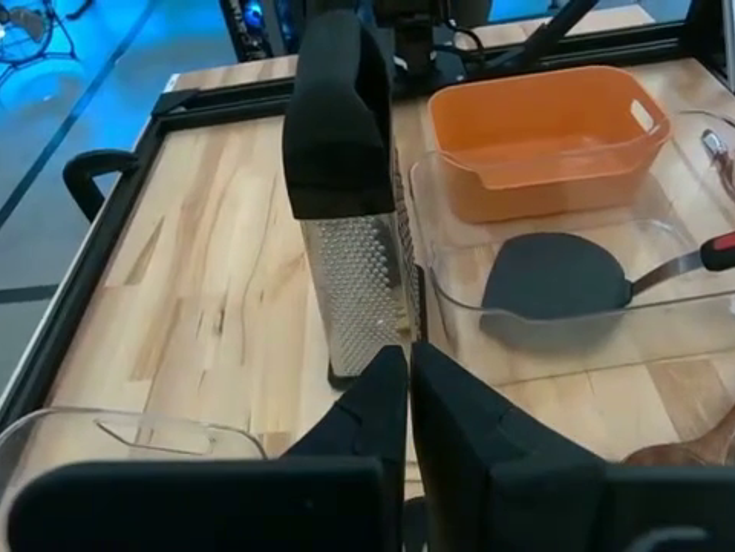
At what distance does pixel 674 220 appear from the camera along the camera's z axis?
1.512 feet

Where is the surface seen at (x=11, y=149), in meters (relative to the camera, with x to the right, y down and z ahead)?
(-1.851, -0.656, 2.544)

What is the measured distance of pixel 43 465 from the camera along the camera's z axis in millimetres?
379

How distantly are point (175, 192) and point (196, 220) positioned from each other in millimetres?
69

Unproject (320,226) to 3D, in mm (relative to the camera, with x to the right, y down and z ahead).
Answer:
(-25, -27, 269)

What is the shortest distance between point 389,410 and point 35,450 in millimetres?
431

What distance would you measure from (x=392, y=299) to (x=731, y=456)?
0.23 m

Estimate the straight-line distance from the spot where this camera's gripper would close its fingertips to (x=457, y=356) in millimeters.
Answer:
296

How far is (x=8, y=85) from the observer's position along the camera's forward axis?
3.12m

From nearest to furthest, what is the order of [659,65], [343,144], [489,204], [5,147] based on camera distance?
1. [343,144]
2. [489,204]
3. [659,65]
4. [5,147]

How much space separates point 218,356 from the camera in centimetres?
42.8

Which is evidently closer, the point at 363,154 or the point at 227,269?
the point at 363,154

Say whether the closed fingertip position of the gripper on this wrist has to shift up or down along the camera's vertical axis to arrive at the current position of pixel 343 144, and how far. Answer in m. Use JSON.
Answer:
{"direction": "up", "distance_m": 0.082}

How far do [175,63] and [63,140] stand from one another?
2.707 ft

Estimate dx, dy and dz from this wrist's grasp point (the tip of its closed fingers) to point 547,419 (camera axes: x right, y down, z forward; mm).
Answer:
(118, 82, 241)

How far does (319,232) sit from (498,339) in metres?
0.20

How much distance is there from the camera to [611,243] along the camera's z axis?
45.4 centimetres

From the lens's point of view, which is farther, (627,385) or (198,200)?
(198,200)

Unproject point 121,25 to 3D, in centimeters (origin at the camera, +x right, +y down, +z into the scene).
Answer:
(-177.1, -180.2, 354.2)

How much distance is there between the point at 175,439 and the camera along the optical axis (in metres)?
0.38

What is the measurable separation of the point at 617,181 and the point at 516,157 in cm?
11.8

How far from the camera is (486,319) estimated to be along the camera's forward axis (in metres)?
0.41

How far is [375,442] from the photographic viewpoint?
2.50 inches

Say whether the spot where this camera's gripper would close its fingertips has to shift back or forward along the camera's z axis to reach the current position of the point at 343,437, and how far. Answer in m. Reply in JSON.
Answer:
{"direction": "back", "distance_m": 0.045}

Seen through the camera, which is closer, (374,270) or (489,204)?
(374,270)

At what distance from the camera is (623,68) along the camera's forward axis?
0.66 metres

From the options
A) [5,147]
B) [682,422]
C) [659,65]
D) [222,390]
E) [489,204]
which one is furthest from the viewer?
[5,147]
